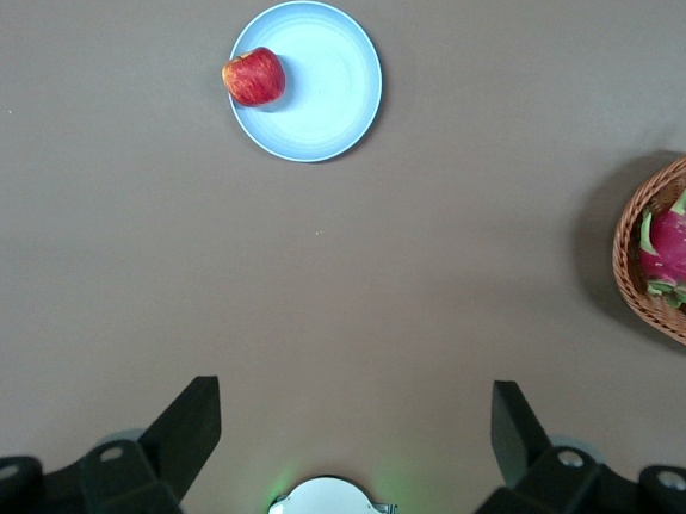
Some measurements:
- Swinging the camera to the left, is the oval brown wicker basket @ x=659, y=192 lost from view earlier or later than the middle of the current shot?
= earlier
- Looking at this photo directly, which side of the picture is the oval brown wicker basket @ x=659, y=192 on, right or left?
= right
